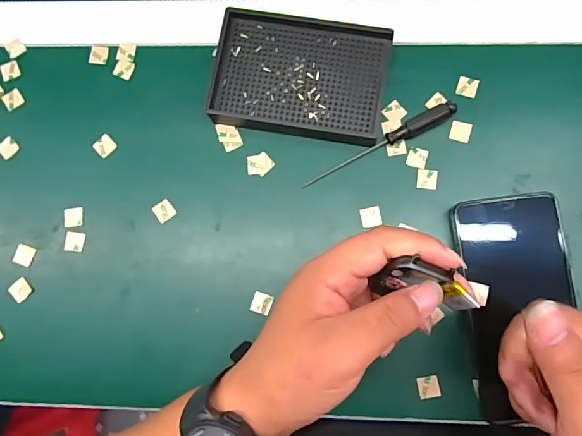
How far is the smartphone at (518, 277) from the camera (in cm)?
32.4
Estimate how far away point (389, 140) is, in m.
0.34
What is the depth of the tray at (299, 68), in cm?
35.5
